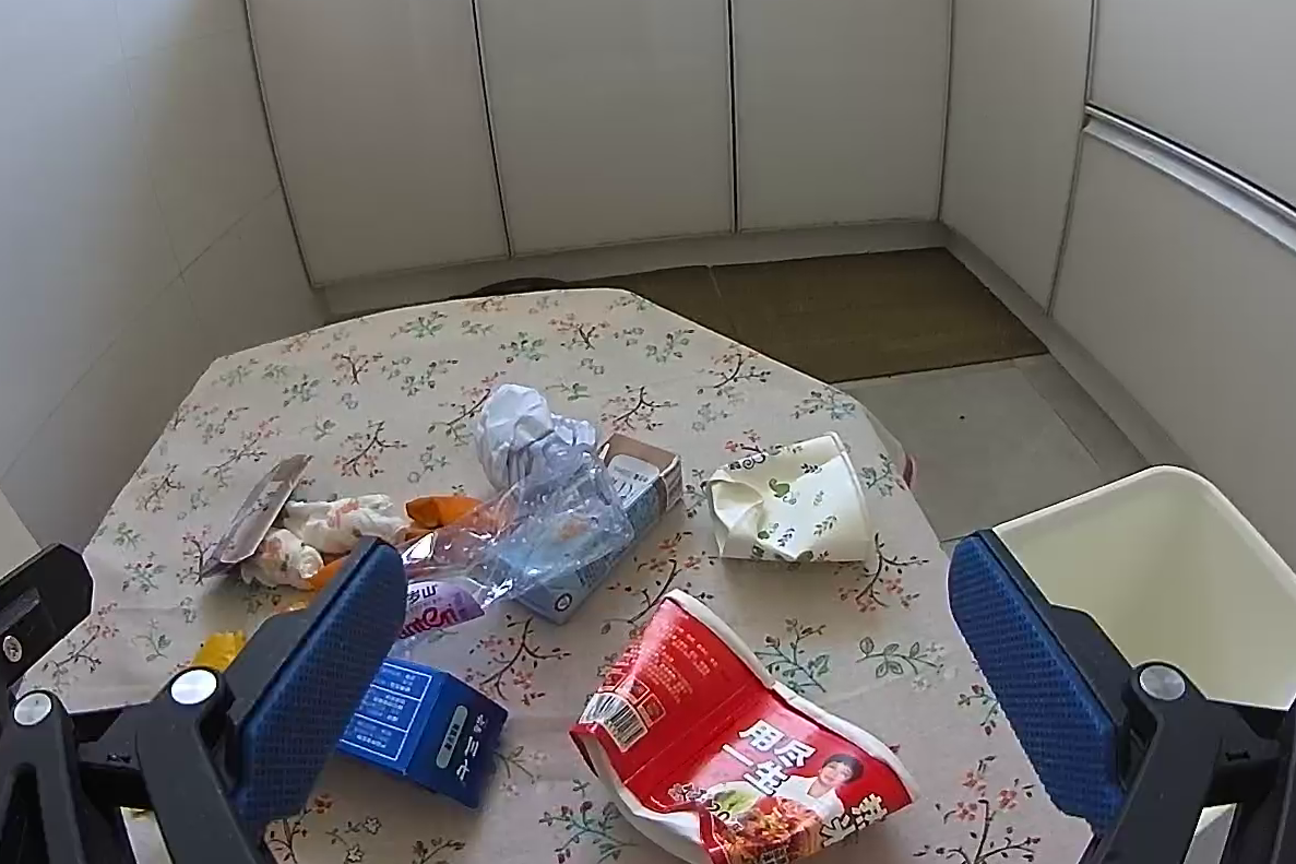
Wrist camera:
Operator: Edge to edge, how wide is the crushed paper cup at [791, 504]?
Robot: 3.3 inches
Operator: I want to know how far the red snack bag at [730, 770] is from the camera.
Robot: 9.3 inches
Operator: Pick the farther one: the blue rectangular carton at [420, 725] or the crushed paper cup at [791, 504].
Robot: the crushed paper cup
